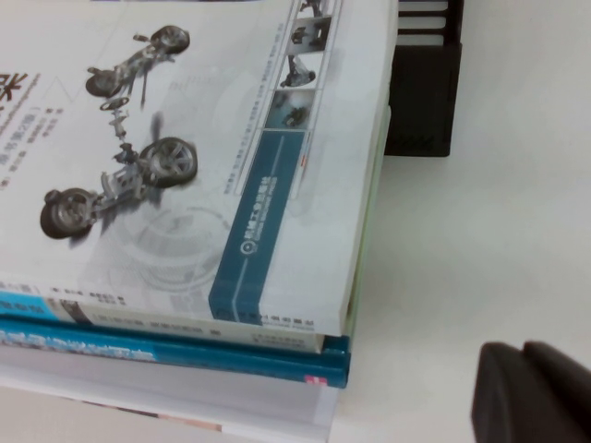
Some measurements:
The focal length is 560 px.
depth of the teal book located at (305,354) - 0.24 m
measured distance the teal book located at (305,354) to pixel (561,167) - 0.24 m
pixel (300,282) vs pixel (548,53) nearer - pixel (300,282)
